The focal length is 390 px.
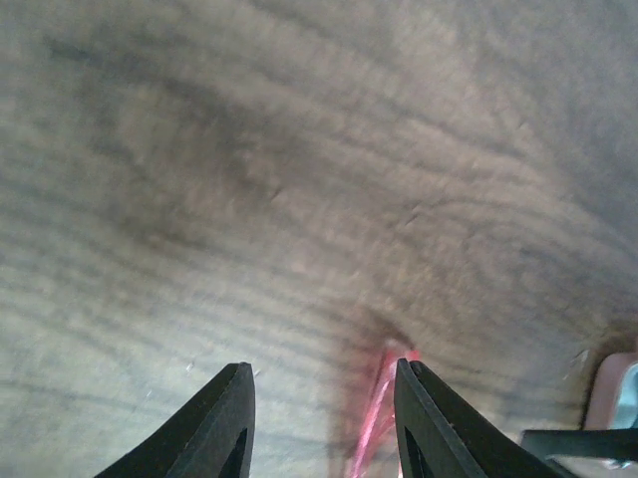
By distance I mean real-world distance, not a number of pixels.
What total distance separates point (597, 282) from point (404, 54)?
181mm

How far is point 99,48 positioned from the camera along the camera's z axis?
0.113m

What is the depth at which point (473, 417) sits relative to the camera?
0.210ft

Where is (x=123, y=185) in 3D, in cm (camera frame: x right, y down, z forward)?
(-6.2, -1.8, 12.1)

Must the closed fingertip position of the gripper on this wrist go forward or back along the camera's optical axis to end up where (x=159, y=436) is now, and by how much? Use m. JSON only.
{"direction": "back", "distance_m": 0.035}

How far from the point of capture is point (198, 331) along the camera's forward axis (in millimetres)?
137

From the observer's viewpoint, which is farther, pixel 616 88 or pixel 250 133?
pixel 616 88

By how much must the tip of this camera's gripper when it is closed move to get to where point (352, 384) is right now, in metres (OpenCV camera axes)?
(0.012, 0.027, 0.073)

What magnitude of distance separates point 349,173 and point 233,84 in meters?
0.053

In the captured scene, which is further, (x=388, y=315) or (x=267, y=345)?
(x=388, y=315)

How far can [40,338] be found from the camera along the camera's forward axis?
11.8 centimetres

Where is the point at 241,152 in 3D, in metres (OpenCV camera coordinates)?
(-0.028, -0.031, 0.134)

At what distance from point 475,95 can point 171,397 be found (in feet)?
0.570

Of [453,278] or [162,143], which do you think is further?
[453,278]

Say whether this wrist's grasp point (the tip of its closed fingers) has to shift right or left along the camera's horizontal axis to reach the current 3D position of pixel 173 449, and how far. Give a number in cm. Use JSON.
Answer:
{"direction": "left", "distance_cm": 2.2}

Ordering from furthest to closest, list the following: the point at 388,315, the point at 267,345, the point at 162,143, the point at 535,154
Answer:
1. the point at 535,154
2. the point at 388,315
3. the point at 267,345
4. the point at 162,143

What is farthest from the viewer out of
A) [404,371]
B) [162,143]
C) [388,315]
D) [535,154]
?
[535,154]

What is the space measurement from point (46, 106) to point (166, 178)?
37 mm

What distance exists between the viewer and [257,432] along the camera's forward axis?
153mm

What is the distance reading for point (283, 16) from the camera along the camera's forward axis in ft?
0.436

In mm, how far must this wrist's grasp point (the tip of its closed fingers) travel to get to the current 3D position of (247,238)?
63

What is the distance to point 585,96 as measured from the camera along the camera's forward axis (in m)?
0.201

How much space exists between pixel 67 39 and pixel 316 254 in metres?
0.103

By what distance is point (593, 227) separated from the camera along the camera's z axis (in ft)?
0.724

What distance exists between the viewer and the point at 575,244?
216mm

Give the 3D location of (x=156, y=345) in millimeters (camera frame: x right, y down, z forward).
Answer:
(-57, 35, 132)

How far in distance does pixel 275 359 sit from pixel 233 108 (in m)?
0.094
